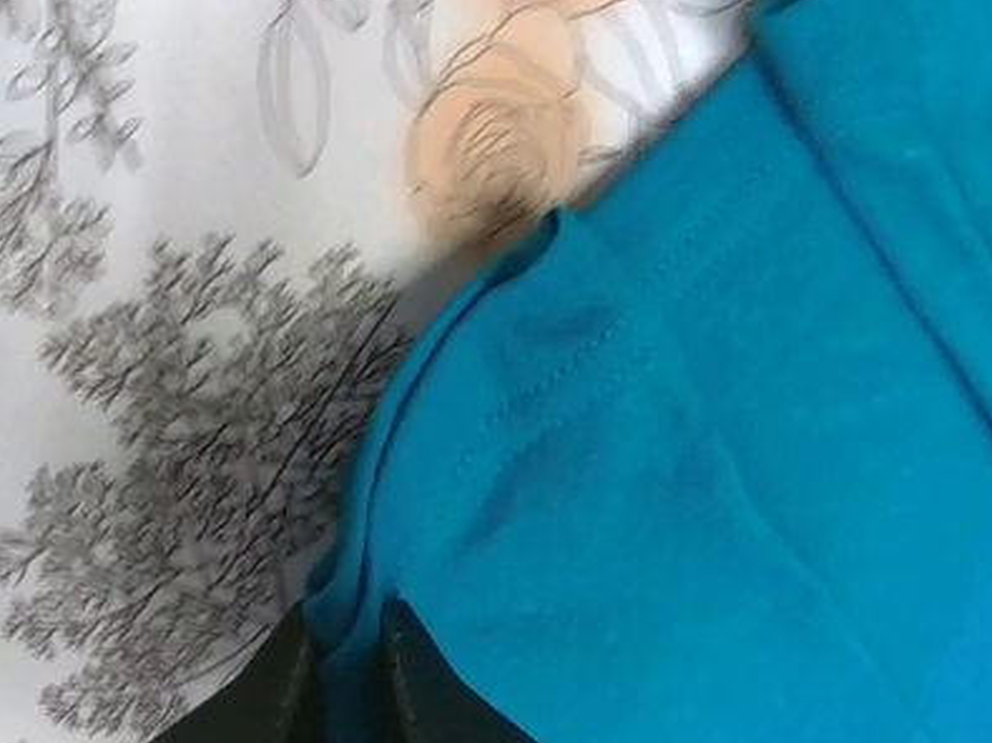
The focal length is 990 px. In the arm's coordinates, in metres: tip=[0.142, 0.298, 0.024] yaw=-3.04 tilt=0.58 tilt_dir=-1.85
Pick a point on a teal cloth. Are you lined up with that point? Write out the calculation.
Teal cloth: at (762, 483)
Going straight down, the gripper lands at: (348, 619)
Error right in the image: about 0.073 m
Error up in the image: about 0.014 m
Image right, in the arm's axes = (cos(yaw), sin(yaw)) = (cos(-3.04), sin(-3.04)) = (-0.995, -0.101)
Image up, in the arm's axes = (-sin(yaw), cos(yaw)) = (0.101, -0.995)
Move = error right * image right + error up * image up = 0.073 * (-0.995, -0.101) + 0.014 * (0.101, -0.995) = (-0.071, -0.021) m
New position = tip + move = (0.142, 0.298) + (-0.071, -0.021) = (0.071, 0.277) m
Length of the move = sqrt((-0.071)^2 + (-0.021)^2) = 0.074 m
Lined up (within 0.02 m)? 0.074 >= 0.02, so no
